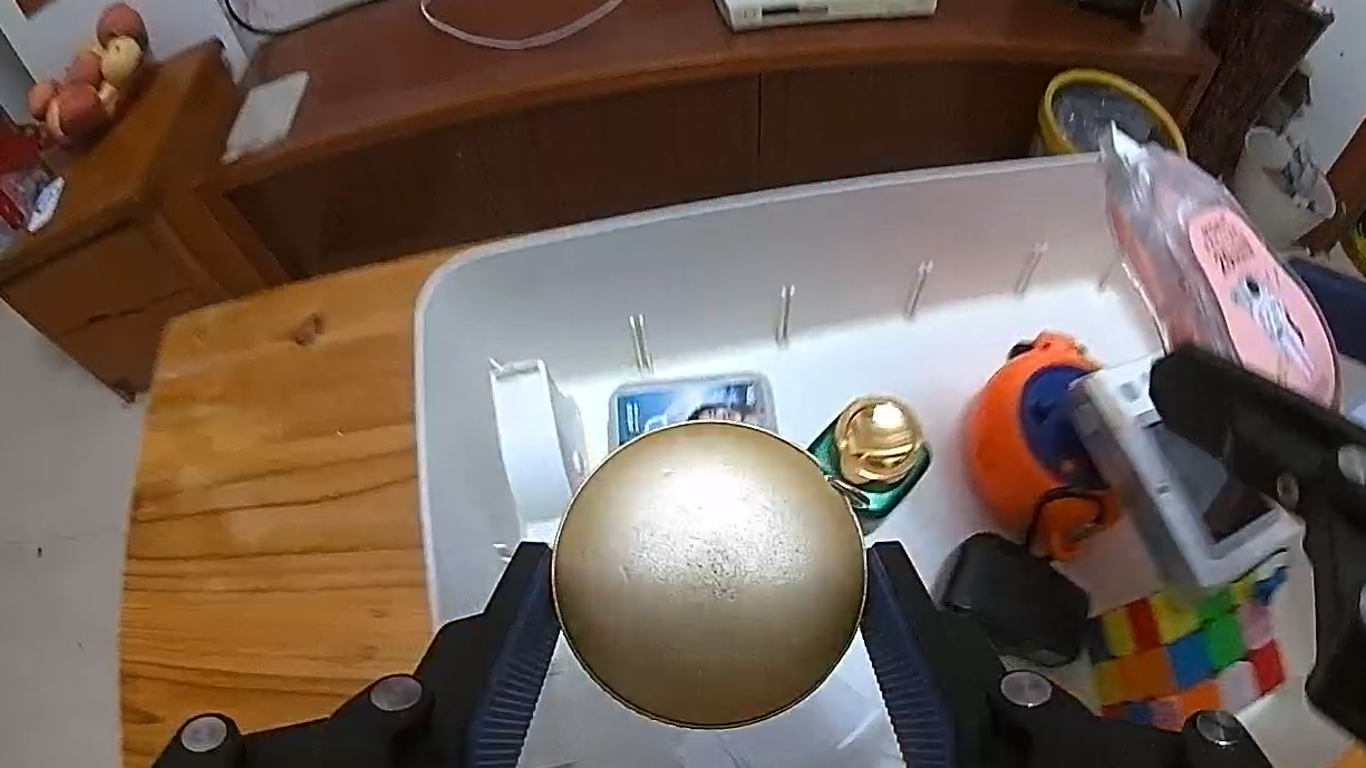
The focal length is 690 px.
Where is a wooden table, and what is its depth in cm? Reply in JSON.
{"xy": [280, 487], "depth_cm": 26.0}
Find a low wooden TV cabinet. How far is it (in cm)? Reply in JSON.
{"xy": [704, 52], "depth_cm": 82.7}
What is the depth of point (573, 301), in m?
0.235
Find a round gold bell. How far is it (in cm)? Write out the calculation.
Pixel: (709, 571)
Endpoints: (551, 574), (865, 574)
Size in pixels = 865 − 551 = 314 px
Actual size ≈ 5.0 cm
Depth = focal length × actual size ÷ size in pixels = 690 × 5.0 ÷ 314 = 11.0 cm
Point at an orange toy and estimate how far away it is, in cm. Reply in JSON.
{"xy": [1027, 431], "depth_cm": 22.5}
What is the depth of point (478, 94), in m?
0.810
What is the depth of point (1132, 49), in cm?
86.6
